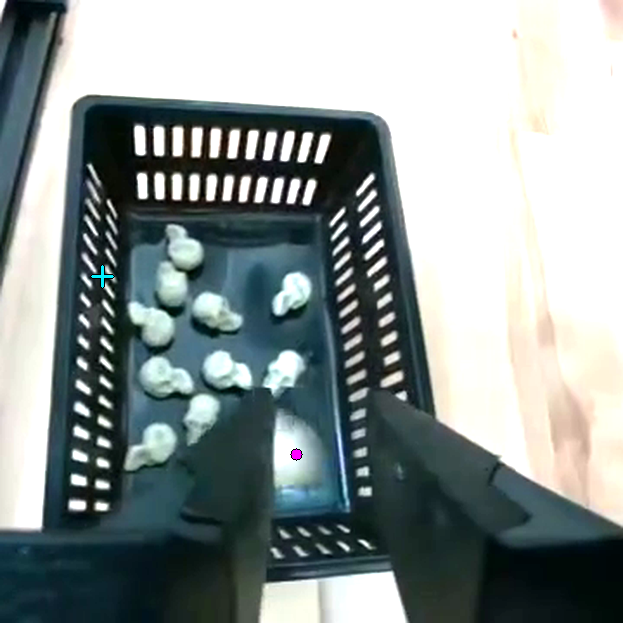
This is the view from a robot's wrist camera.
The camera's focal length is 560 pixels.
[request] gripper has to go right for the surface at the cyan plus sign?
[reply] no
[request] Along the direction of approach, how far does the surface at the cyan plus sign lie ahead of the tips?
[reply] approx. 9.5 centimetres
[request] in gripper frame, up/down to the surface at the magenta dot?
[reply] down: 6.5 centimetres
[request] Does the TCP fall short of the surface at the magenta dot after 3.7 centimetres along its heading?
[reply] yes
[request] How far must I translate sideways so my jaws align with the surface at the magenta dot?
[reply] left: 0.1 centimetres
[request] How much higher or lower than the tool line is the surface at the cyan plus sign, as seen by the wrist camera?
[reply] up: 0.1 centimetres
